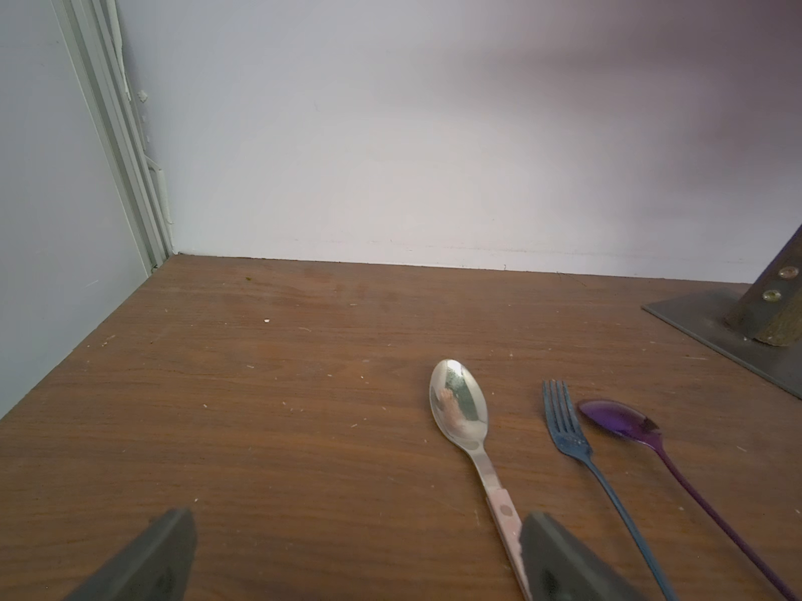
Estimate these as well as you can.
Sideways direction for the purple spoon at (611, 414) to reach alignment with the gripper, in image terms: left.
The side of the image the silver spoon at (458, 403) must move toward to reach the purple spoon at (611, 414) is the right.
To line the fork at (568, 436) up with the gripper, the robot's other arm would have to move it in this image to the left.
